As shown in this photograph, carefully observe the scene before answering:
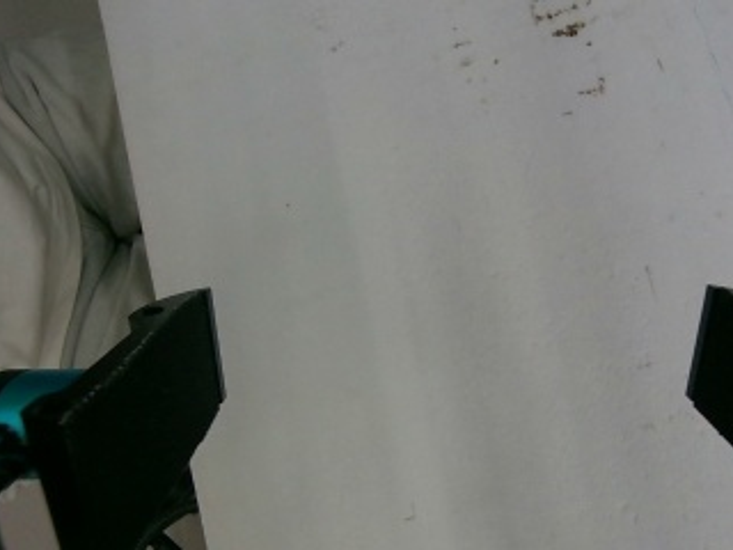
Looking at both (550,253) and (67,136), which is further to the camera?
(67,136)

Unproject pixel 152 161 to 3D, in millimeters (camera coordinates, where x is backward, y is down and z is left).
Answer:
(-273, -61, 114)

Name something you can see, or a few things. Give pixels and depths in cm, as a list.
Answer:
- worktop (431, 230): 24.5 cm

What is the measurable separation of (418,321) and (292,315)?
63mm

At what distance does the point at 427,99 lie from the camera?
0.25 m

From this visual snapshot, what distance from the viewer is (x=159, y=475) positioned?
78 mm

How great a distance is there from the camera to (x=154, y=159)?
10.76 inches

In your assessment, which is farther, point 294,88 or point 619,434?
point 294,88

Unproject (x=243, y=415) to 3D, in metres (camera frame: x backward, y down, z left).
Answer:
(-0.250, 0.070, 0.060)

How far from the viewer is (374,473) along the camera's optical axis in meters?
0.24

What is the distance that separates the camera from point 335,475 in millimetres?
240

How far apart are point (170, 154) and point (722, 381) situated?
265 millimetres

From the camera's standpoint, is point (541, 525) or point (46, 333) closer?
point (541, 525)

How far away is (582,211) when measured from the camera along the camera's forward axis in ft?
0.77

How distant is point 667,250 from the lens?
0.743 feet

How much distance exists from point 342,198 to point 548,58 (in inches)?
4.97

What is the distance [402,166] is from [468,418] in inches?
5.03

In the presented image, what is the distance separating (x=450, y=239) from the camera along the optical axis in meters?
0.24
